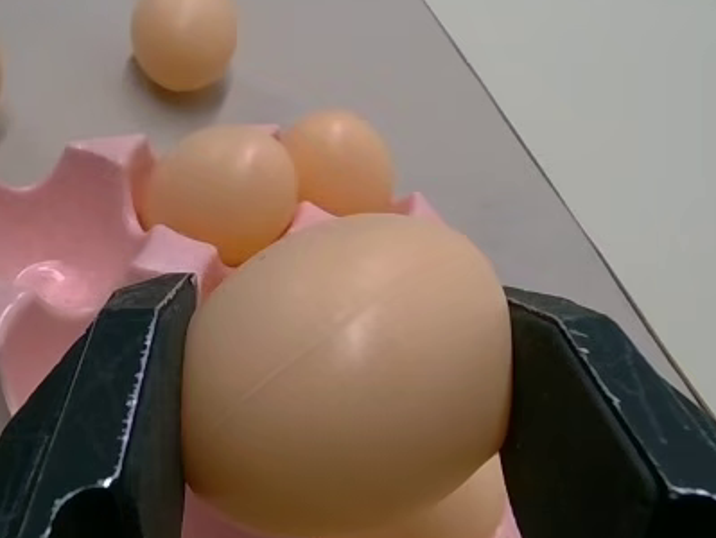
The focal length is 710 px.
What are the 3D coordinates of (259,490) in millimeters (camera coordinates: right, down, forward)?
(-11, 24, 78)

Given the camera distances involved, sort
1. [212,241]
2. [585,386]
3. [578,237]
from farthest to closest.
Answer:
[578,237], [212,241], [585,386]

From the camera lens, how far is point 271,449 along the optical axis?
0.076m

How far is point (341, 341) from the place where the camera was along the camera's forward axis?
0.255ft

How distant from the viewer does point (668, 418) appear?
68mm

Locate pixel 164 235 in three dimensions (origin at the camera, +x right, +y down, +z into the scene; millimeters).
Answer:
(-49, -8, 176)

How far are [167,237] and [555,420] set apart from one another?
0.397 ft

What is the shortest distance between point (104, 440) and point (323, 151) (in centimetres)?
15.7

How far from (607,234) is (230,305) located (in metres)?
0.269

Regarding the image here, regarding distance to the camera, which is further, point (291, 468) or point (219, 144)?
point (219, 144)

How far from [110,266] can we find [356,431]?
0.124 meters

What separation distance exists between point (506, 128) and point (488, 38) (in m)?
0.084

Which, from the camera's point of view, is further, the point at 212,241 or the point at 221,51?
the point at 221,51

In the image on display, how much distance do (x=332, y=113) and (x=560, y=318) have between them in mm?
153

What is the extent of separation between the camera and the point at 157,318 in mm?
80

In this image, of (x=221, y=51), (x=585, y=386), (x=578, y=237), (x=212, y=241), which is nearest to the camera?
(x=585, y=386)

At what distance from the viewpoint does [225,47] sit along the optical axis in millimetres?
255

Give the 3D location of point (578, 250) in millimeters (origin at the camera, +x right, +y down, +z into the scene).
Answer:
(91, -8, 307)

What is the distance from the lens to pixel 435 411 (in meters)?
0.079

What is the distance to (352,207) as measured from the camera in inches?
8.33

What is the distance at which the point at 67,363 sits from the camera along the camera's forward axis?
0.071 meters

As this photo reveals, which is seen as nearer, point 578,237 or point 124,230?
point 124,230

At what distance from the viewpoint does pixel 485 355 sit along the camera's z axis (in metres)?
0.084
